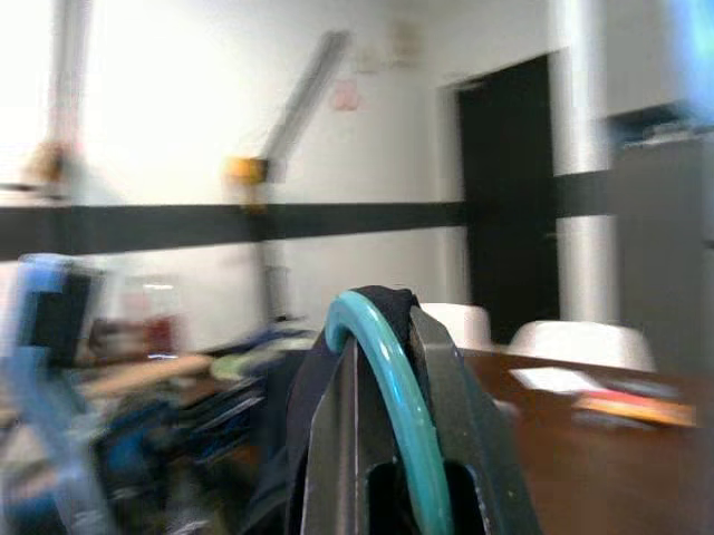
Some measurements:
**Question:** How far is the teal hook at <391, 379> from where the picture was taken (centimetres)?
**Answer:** 7.1

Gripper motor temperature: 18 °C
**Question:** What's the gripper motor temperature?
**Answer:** 18 °C

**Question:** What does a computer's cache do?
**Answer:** It keeps frequently used data close at hand so it can be accessed faster.

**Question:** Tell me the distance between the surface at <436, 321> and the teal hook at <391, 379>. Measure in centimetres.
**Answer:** 2.9

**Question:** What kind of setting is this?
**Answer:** An indoor room, like a workshop or lab

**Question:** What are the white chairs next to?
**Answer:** The brown table

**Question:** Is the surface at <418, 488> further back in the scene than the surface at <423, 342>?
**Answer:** no

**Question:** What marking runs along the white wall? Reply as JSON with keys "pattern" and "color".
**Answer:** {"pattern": "horizontal stripe", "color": "dark gray"}

